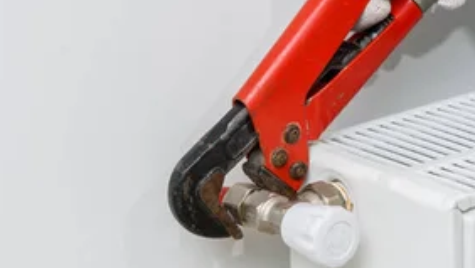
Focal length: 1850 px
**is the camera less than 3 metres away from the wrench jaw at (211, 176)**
yes

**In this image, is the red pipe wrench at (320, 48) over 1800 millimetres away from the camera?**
no

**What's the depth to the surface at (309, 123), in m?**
Roughly 1.226 metres.

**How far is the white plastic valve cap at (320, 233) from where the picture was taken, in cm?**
Somewhere near 117.1 centimetres.

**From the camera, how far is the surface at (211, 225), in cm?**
123.0 centimetres or so.

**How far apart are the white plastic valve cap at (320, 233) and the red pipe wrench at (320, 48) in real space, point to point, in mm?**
About 124 millimetres, straight-line.

